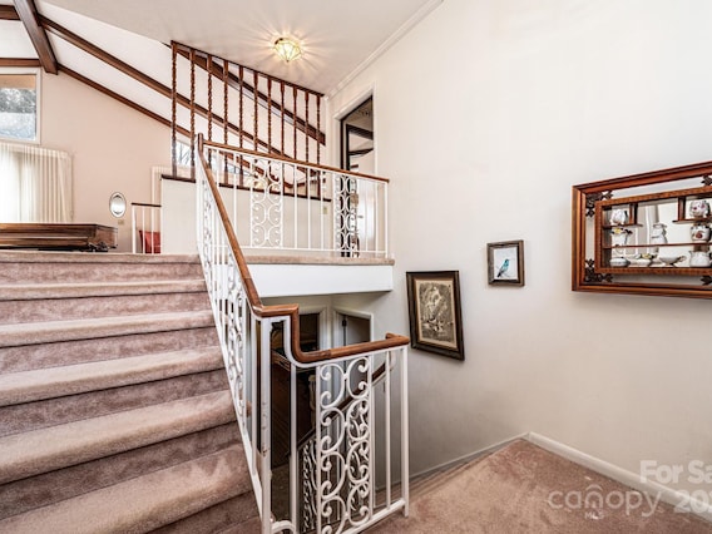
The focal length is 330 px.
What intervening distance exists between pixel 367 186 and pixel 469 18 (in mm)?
1807

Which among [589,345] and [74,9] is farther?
[74,9]

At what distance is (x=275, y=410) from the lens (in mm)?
5057

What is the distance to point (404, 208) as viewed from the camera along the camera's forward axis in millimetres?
3208

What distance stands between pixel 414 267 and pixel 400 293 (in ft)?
1.17

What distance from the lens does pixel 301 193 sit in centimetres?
454

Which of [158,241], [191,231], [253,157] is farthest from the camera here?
[158,241]

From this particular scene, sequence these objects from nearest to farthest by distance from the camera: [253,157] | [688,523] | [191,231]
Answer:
1. [688,523]
2. [253,157]
3. [191,231]

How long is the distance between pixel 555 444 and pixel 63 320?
9.71 feet

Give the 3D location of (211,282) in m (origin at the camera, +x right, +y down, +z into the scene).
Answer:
(-0.97, 0.11, 2.26)

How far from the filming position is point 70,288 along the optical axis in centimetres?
201

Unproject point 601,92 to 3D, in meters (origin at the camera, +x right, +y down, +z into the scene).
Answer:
(1.36, -0.97, 1.77)

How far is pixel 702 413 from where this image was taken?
145 centimetres

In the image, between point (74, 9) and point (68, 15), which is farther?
point (68, 15)

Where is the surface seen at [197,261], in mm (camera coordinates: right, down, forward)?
(-1252, -45, 2670)

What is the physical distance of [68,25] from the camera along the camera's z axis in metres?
4.79

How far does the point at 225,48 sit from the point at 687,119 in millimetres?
4154

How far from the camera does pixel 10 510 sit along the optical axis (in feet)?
3.89

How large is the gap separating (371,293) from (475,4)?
2727 millimetres

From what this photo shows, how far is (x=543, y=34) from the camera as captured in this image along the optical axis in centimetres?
204

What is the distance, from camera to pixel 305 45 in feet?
11.8

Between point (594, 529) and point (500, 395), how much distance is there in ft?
3.04

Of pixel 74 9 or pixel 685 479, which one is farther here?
pixel 74 9
